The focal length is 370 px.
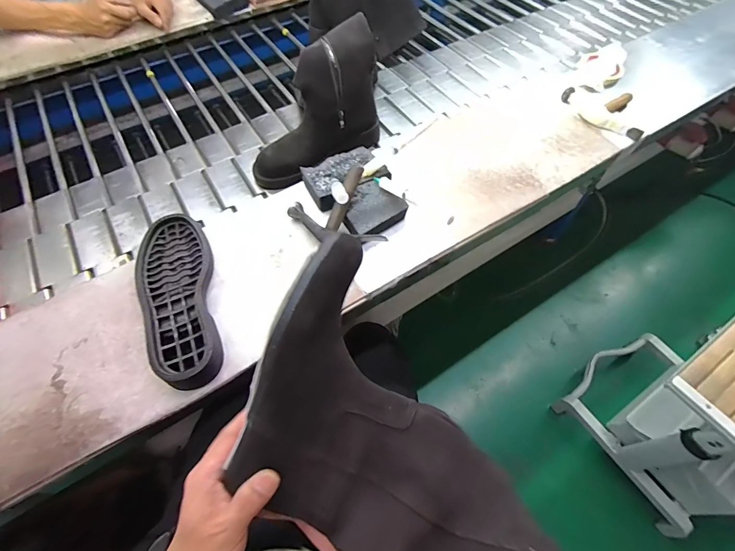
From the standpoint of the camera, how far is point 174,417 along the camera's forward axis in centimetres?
47.8

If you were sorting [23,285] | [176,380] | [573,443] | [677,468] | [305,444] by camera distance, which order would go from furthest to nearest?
1. [573,443]
2. [677,468]
3. [23,285]
4. [176,380]
5. [305,444]

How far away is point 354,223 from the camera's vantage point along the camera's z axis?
567 mm

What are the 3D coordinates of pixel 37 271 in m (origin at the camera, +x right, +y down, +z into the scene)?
(-0.559, -0.008, 0.631)

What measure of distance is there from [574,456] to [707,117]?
4.068 ft

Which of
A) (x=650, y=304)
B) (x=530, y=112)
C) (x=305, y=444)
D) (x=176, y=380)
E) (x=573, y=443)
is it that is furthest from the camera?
(x=650, y=304)

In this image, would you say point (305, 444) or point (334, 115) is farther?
point (334, 115)

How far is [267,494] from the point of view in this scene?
0.315 metres

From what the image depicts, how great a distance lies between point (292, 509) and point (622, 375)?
1.242 metres

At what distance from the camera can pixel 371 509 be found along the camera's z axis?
33.5 centimetres

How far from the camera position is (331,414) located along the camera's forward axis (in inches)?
13.02

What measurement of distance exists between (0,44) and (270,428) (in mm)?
1234

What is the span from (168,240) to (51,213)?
31.2cm

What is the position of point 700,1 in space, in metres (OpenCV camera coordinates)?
(0.980, -0.808, 1.098)

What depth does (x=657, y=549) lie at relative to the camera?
1.009 m

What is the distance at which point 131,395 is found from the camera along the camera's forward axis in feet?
1.536

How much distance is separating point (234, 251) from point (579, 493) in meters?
1.182

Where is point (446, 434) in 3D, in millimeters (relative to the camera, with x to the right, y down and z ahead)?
(74, 150, 351)

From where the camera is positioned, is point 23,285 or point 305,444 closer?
point 305,444

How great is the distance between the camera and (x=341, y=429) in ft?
1.092

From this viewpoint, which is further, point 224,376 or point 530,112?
point 530,112

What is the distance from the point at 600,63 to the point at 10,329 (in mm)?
1191

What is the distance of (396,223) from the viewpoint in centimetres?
61.0
